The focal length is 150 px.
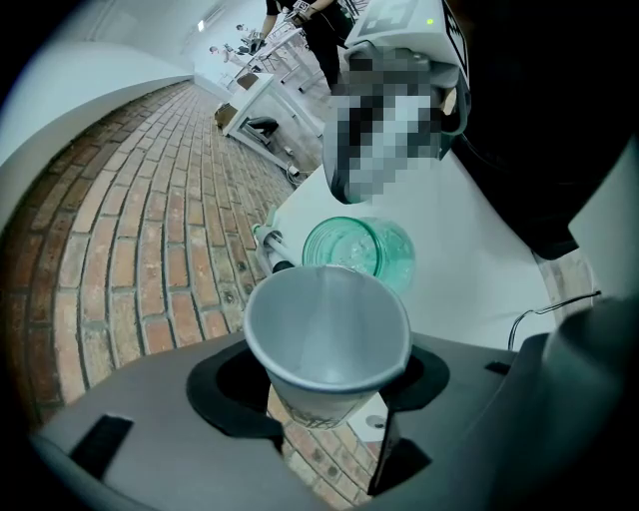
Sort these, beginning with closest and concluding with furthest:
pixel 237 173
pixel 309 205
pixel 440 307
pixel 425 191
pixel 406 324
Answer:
pixel 406 324
pixel 440 307
pixel 425 191
pixel 309 205
pixel 237 173

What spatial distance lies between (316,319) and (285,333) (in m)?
0.022

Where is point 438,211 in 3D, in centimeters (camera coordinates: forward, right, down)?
(25.5, 24.5, -8.9)

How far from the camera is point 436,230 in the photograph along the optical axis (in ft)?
0.841

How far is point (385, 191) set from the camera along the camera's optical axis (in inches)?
12.19

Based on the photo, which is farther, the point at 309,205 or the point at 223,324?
the point at 309,205

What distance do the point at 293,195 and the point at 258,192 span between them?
45.4 centimetres

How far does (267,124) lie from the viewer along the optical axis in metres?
1.632

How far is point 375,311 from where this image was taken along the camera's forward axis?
0.300 ft

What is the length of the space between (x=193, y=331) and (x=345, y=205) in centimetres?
43.0

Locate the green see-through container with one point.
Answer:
[360,250]

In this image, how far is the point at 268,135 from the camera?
1779 millimetres

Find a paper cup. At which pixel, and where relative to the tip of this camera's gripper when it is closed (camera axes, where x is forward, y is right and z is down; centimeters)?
(326,335), offset (-2.1, -0.3, -0.1)

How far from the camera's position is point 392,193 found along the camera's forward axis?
0.302 m

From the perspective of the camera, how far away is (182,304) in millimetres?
231

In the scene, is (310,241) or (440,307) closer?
(310,241)

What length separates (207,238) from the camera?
368 millimetres

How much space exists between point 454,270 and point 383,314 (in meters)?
0.269

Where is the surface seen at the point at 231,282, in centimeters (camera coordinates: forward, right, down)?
(35.4, -22.8, 7.4)
